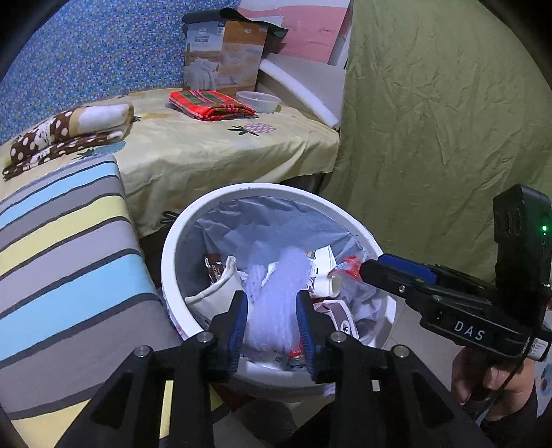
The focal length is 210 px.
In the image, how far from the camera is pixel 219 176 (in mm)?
554

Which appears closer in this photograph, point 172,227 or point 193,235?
point 172,227

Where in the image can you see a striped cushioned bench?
(62, 248)

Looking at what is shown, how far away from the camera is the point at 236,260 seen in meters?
0.319

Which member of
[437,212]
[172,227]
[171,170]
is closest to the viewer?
[172,227]

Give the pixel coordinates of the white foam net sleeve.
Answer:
(276, 303)

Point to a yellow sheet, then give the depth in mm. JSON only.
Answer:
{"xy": [213, 144], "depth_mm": 522}

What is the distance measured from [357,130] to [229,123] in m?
0.556

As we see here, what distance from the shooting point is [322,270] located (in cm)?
23.6

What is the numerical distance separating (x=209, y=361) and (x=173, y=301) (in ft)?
0.292

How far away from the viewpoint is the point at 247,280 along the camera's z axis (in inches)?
7.98

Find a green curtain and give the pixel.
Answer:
(449,120)

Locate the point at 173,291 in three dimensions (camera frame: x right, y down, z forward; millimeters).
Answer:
(-77, 38, 146)

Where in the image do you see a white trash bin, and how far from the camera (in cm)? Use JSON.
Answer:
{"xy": [263, 193], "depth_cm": 28.0}

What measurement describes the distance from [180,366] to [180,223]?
16.0 cm

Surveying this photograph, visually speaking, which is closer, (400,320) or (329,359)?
(329,359)

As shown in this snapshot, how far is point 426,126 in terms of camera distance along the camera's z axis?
0.628 meters

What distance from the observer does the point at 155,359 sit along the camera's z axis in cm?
6.5

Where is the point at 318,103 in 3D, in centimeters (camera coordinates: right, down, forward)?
(22.2, -68.9, 87.7)

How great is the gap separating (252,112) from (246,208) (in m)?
0.692

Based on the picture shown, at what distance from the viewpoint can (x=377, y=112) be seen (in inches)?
28.31

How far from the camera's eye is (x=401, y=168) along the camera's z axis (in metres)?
0.782
